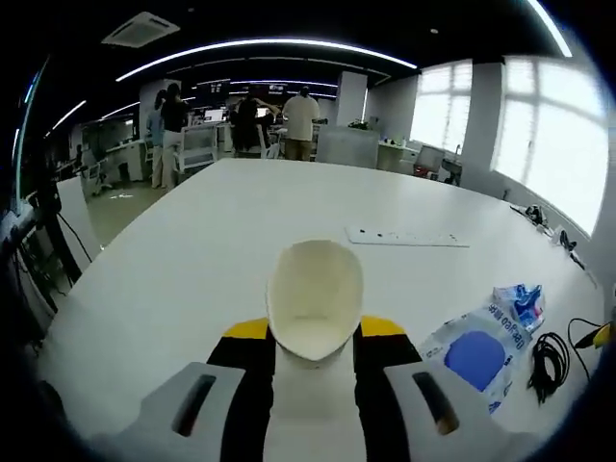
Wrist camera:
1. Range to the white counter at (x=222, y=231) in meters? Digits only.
0.32
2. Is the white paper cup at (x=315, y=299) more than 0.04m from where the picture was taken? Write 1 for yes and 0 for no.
1
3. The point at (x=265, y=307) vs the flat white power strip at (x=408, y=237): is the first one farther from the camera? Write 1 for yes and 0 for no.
0
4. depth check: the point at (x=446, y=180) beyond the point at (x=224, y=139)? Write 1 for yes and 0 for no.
0
